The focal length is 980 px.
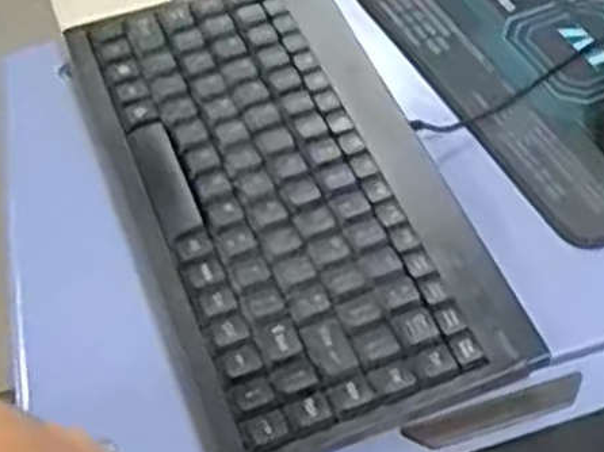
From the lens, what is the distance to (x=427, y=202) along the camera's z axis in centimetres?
47.2

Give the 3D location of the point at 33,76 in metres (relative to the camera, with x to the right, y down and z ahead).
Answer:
(-0.143, -0.080, 0.562)

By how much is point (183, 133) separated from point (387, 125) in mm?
104

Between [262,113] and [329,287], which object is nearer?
[329,287]

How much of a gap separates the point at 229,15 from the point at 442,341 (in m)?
0.24

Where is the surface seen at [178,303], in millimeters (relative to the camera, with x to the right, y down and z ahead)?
(-55, 35, 452)

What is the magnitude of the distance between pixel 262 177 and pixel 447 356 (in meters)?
0.14

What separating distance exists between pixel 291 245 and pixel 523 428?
0.446 ft

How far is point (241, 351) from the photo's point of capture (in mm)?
427

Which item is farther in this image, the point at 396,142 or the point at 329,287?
the point at 396,142

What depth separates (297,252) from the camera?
1.505 ft

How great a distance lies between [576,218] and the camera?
0.49m

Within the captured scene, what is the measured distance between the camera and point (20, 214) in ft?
1.86

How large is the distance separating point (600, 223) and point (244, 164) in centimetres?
18.3

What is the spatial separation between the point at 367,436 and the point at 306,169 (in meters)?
0.14

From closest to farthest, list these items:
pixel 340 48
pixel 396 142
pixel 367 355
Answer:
pixel 367 355, pixel 396 142, pixel 340 48

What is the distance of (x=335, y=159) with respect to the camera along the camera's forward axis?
0.49 metres

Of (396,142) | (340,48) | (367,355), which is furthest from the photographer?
(340,48)

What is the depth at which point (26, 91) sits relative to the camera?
55.6cm

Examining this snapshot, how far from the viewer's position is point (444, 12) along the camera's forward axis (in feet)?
1.98

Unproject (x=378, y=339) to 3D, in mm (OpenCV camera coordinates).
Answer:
(33, 49, 423)

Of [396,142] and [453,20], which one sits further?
[453,20]

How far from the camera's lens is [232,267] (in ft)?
1.49
